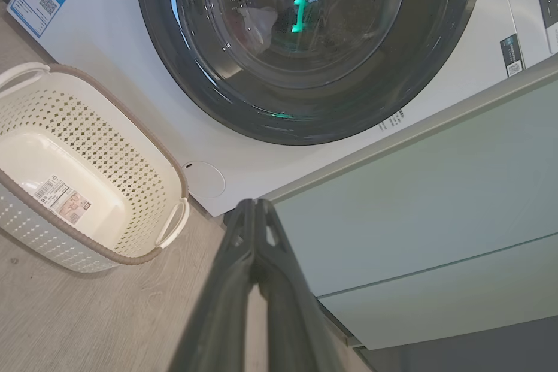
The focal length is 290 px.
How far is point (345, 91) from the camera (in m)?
0.492
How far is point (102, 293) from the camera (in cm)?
48.9
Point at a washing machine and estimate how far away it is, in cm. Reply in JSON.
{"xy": [274, 63], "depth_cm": 51.0}
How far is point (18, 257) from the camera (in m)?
0.413
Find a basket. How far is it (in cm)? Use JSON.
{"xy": [69, 174], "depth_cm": 52.2}
